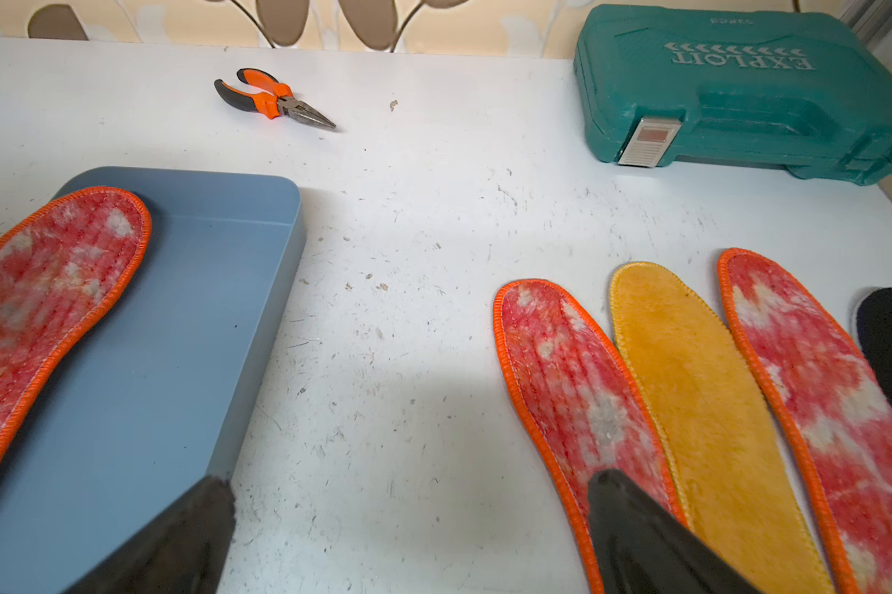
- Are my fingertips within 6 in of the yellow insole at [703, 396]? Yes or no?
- No
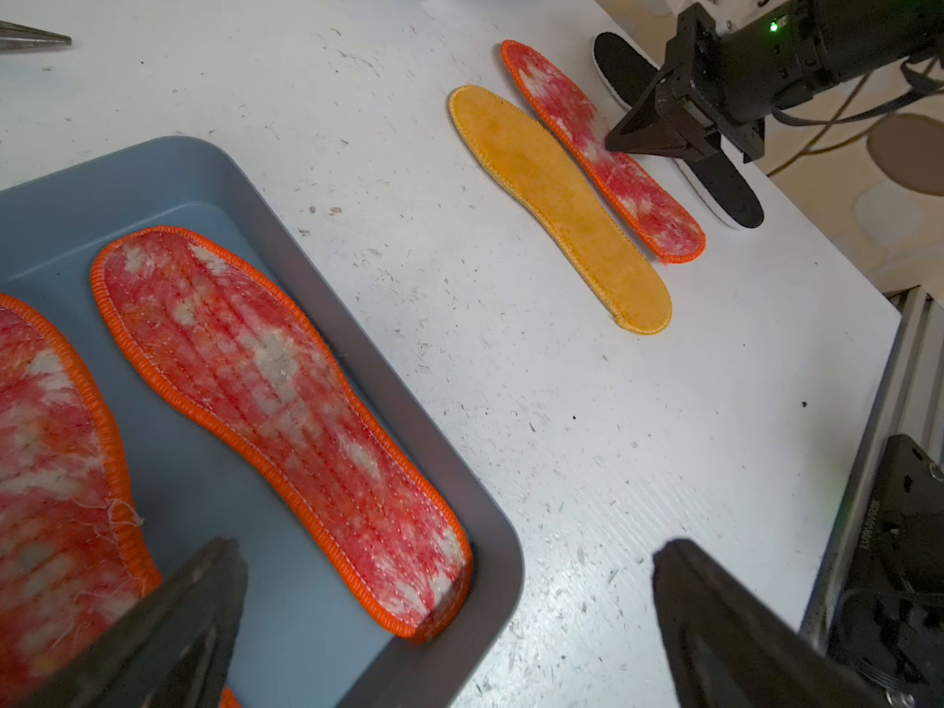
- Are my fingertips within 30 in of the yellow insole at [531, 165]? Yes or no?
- Yes
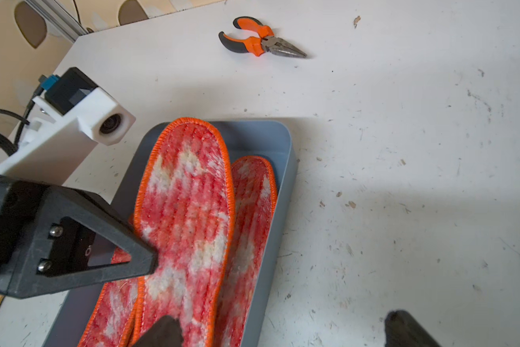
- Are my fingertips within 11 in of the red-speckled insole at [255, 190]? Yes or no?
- Yes
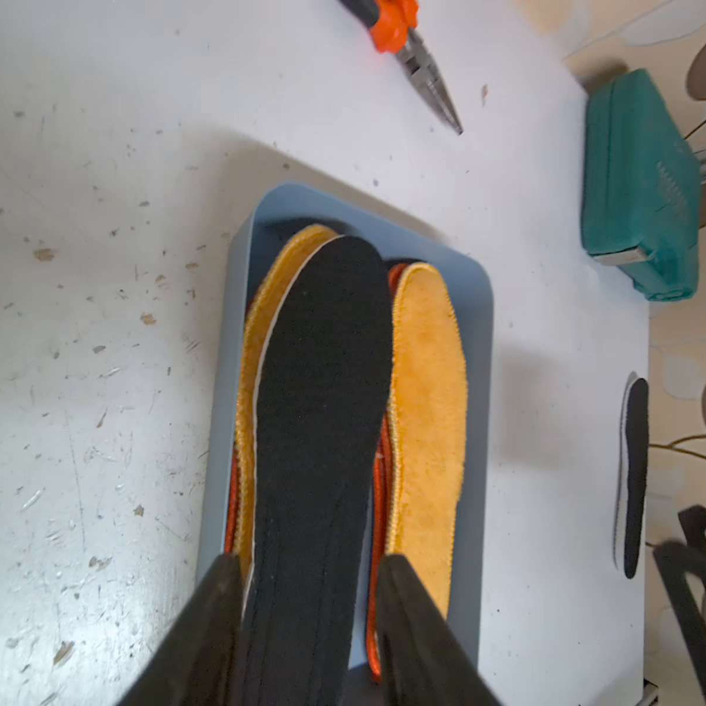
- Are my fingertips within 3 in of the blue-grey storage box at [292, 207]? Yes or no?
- No
